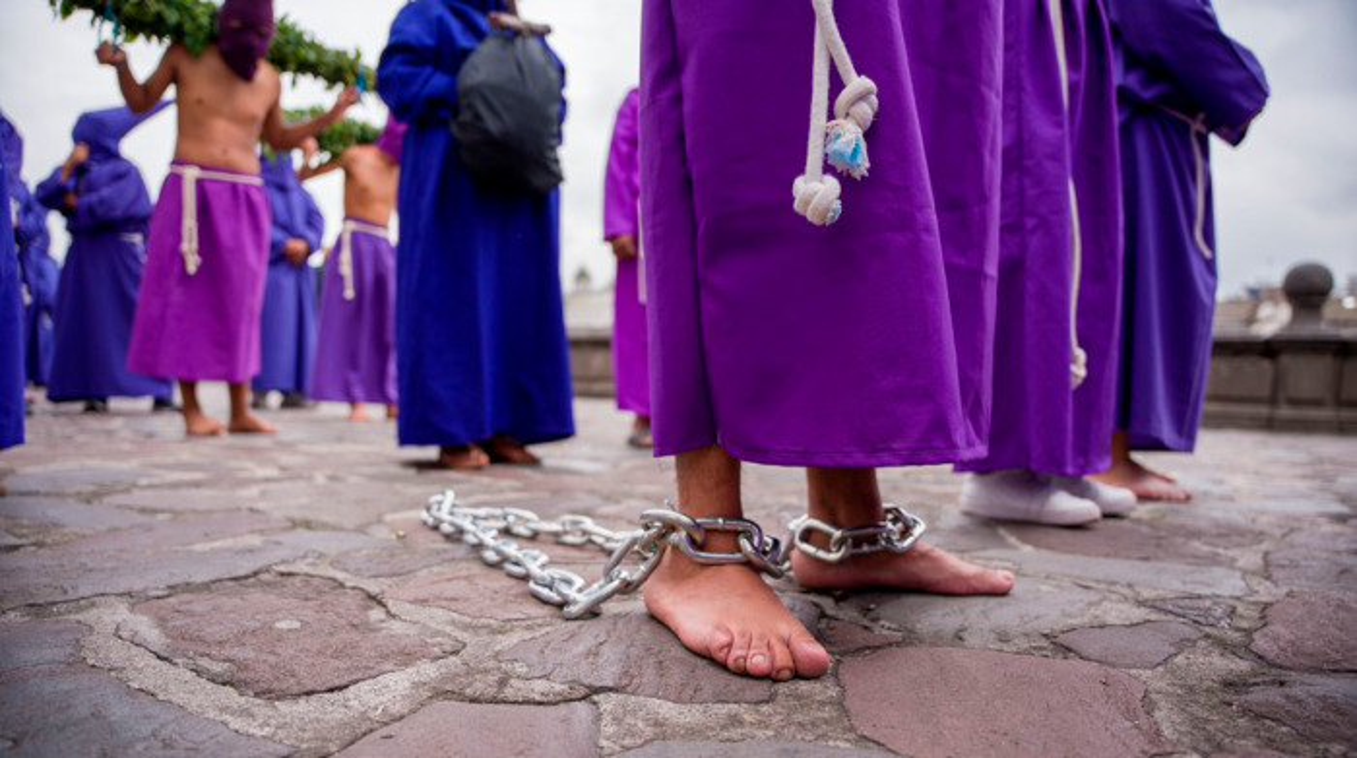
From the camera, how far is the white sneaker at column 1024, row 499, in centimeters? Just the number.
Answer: 181.8
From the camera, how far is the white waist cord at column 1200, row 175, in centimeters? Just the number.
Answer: 214.2
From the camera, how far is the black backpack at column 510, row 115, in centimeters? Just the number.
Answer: 225.4
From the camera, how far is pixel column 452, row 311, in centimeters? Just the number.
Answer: 239.6
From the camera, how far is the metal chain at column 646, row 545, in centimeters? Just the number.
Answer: 119.2
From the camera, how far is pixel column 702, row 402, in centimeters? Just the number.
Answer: 115.2
